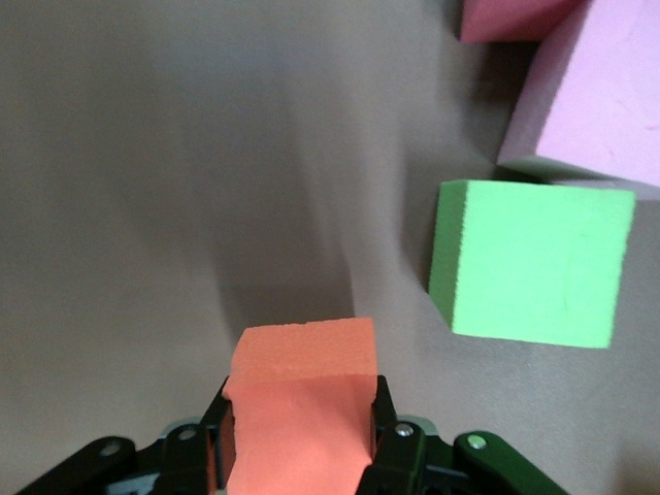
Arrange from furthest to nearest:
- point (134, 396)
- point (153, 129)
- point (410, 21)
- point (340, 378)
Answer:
point (134, 396)
point (153, 129)
point (410, 21)
point (340, 378)

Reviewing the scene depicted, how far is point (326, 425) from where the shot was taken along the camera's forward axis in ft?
0.443

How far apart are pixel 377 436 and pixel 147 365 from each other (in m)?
0.173

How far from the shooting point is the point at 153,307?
0.234 meters

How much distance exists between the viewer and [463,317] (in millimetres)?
154

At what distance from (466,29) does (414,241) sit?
0.103 m

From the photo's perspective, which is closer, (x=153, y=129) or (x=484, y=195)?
(x=484, y=195)

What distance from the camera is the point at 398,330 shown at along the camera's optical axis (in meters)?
0.217

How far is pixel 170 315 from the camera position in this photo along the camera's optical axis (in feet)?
0.766

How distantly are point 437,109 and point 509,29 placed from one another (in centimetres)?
4.6

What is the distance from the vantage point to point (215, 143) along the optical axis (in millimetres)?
218

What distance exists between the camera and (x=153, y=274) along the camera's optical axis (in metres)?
0.232

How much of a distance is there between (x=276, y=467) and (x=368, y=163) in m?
0.146

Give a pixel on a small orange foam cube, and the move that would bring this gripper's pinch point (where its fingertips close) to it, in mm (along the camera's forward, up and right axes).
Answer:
[302,397], offset (-29, 10, 1)

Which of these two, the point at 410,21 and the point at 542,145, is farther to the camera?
the point at 410,21

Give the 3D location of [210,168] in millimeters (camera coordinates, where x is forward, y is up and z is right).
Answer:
(220, 45, -67)

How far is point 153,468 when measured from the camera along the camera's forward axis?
10.6 cm

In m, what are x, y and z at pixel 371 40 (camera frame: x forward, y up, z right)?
(0.202, 0.106, 0.020)
